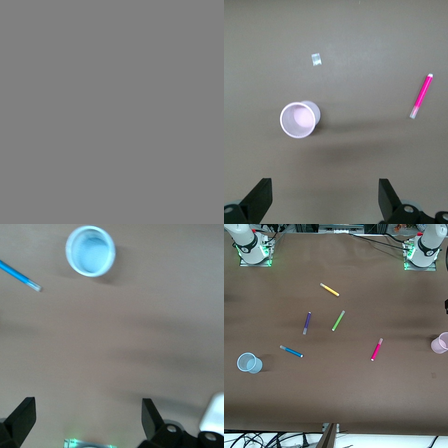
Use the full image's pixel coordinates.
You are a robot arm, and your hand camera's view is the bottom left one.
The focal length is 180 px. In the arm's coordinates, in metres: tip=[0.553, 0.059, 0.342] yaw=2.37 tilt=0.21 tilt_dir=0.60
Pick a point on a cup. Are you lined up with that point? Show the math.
Cup: pixel (90, 250)
Going straight down, the gripper lands at: (102, 319)
Error right in the picture ≈ -0.025 m
Error up in the picture ≈ 0.167 m
Picture right, in the arm's axes = (cos(yaw), sin(yaw)) = (cos(2.37), sin(2.37)) = (-0.717, 0.697)
Picture up, in the arm's axes = (-sin(yaw), cos(yaw)) = (-0.697, -0.717)
Move = error right × picture right + error up × picture up = -0.025 × (-0.717, 0.697) + 0.167 × (-0.697, -0.717) = (-0.098, -0.137) m
New position = tip + move = (0.553, 0.059) + (-0.098, -0.137) = (0.455, -0.078) m
Distance to move = √((-0.098)² + (-0.137)²) = 0.168 m
Lined up (within 0.02 m)? 0.168 ≥ 0.02, so no
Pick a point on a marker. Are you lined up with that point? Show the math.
Marker: pixel (16, 275)
Going straight down, the gripper lands at: (102, 319)
Error right in the picture ≈ -0.213 m
Error up in the picture ≈ 0.116 m
Picture right, in the arm's axes = (cos(yaw), sin(yaw)) = (cos(2.37), sin(2.37)) = (-0.717, 0.697)
Picture up, in the arm's axes = (-sin(yaw), cos(yaw)) = (-0.697, -0.717)
Move = error right × picture right + error up × picture up = -0.213 × (-0.717, 0.697) + 0.116 × (-0.697, -0.717) = (0.072, -0.232) m
New position = tip + move = (0.553, 0.059) + (0.072, -0.232) = (0.625, -0.173) m
Distance to move = √(0.072² + (-0.232)²) = 0.243 m
Lined up (within 0.02 m)? 0.243 ≥ 0.02, so no
